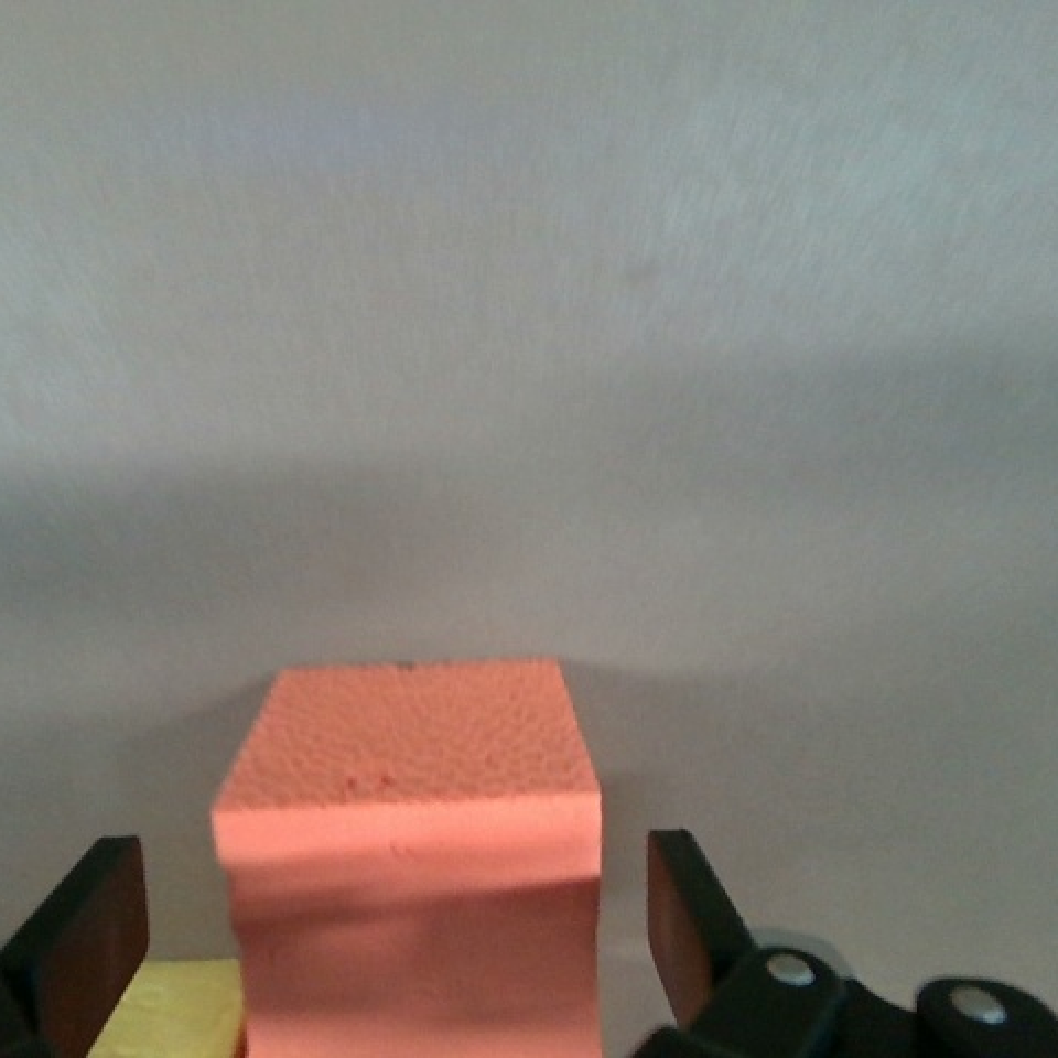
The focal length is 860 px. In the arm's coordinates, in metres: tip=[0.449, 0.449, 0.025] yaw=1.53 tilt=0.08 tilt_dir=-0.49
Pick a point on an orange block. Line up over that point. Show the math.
Orange block: at (408, 860)
Going straight down, the gripper lands at: (398, 842)
Error right in the picture: about 0.005 m
Error up in the picture: about 0.019 m (measured parallel to the ground, though from here the point appears below the landing spot)
Picture right, in the arm's axes = (cos(yaw), sin(yaw)) = (cos(1.53), sin(1.53)) = (0.041, 0.999)
Picture up, in the arm's axes = (-sin(yaw), cos(yaw)) = (-0.999, 0.041)
Move = error right * picture right + error up * picture up = 0.005 * (0.041, 0.999) + 0.019 * (-0.999, 0.041) = (-0.019, 0.006) m
Goal = tip + move = (0.449, 0.449) + (-0.019, 0.006) = (0.430, 0.455) m
Distance to move = sqrt((-0.019)^2 + 0.006^2) = 0.01992 m
Lined up before moving (within 0.02 m)? 0.01992 < 0.02, so yes
